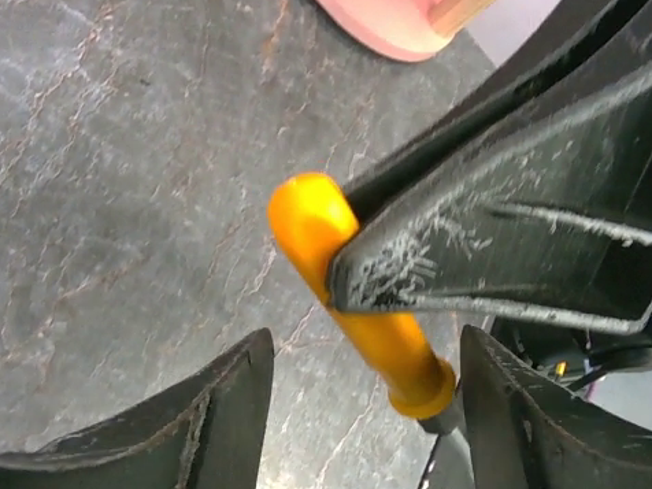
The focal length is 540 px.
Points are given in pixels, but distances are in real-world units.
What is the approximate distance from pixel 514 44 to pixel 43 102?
0.476 metres

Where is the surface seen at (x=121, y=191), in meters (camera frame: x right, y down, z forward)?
(-0.115, -0.030, 0.316)

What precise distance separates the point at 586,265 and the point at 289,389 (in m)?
0.242

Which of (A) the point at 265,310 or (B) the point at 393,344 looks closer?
(B) the point at 393,344

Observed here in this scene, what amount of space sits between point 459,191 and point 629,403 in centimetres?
55.4

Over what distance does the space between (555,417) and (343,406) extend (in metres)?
0.281

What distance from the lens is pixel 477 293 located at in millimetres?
116

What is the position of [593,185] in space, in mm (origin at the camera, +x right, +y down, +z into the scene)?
(59, -13, 113)

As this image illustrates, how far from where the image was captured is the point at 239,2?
1.334 ft

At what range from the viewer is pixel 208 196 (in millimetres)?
345

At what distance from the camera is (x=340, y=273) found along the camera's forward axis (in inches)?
4.05

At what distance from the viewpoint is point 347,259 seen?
0.334ft

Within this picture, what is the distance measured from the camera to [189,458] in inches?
3.21

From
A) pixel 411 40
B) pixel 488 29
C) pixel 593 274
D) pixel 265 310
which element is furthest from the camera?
pixel 488 29

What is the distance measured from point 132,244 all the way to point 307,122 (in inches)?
6.44

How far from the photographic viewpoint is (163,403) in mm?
95

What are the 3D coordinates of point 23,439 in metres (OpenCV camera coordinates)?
(-0.139, 0.090, 0.255)

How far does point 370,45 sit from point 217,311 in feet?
0.859

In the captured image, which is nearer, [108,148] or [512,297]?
[512,297]

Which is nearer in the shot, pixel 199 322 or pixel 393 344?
pixel 393 344

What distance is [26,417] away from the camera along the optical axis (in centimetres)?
25.8

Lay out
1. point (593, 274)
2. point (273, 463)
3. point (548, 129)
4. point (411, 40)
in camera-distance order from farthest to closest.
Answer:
point (411, 40) → point (273, 463) → point (593, 274) → point (548, 129)

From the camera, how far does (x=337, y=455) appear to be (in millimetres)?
338
